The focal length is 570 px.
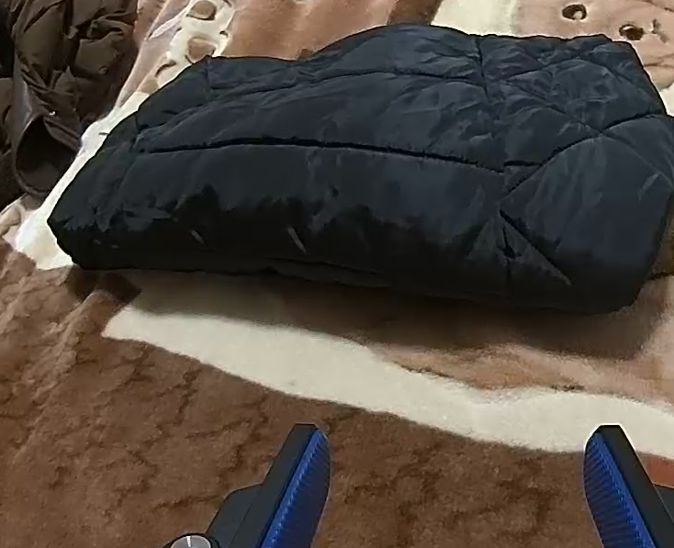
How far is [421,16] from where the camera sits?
27.16 inches

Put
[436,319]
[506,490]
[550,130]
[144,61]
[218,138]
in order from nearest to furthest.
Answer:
[506,490] < [550,130] < [436,319] < [218,138] < [144,61]

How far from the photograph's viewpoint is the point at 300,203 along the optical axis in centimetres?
35.8

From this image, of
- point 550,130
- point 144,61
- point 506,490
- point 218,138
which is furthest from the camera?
point 144,61

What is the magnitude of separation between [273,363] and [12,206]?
49.7 centimetres

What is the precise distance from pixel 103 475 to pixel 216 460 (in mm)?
80

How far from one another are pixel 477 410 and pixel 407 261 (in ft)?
0.323

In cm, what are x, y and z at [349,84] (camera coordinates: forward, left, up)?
(38.9, -0.5, 13.4)

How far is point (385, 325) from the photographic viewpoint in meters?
0.384

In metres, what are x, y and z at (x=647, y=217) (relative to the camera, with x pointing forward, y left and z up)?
(0.294, -0.180, 0.035)

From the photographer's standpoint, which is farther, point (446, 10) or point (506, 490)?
point (446, 10)

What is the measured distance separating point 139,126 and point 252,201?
23.4 cm

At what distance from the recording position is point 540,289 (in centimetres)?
31.2

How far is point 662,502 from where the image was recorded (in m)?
0.079

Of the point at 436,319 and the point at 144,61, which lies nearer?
the point at 436,319

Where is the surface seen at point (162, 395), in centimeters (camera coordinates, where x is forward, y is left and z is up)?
(37.4, 12.4, -8.1)

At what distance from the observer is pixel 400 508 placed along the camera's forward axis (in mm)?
275

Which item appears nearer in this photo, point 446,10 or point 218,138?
point 218,138

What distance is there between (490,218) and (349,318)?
0.424ft

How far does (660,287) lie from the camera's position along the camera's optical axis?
0.339 metres

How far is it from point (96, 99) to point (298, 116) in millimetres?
530

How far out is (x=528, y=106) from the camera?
35.0 cm

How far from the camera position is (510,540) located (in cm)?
24.5
